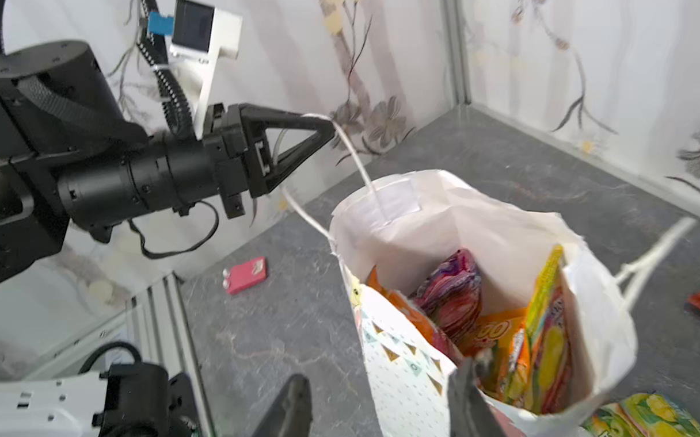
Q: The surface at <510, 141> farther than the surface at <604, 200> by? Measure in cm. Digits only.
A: 15.4
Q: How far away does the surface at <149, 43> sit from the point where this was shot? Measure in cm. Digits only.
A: 27.5
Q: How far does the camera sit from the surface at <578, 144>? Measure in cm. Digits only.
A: 70.5
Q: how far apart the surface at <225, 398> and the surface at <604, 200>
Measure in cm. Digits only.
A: 63.5
